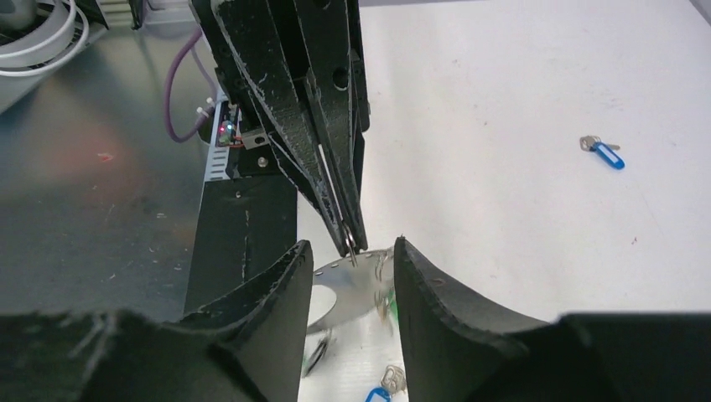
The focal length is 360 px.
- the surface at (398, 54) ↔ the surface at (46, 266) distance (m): 0.577
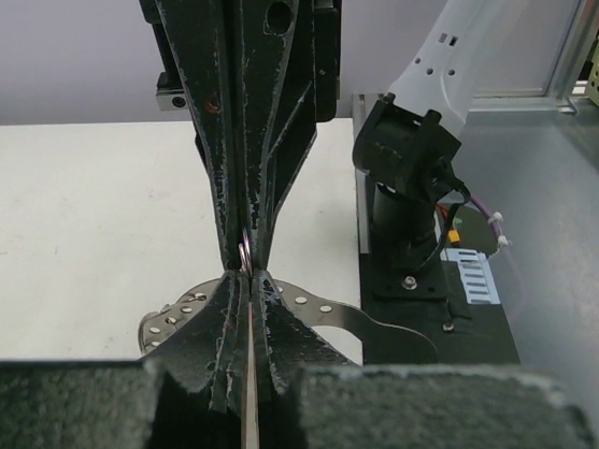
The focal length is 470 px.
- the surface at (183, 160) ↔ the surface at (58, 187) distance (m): 0.172
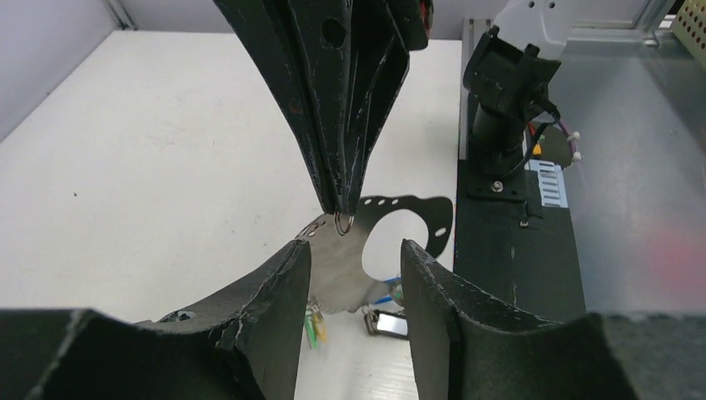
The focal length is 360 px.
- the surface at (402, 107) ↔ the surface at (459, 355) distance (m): 0.509
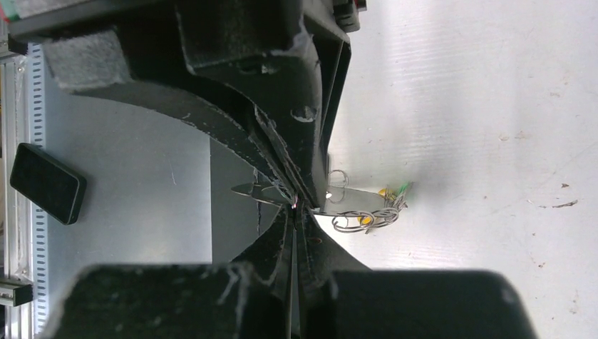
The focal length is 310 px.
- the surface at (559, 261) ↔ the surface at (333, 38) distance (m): 0.288
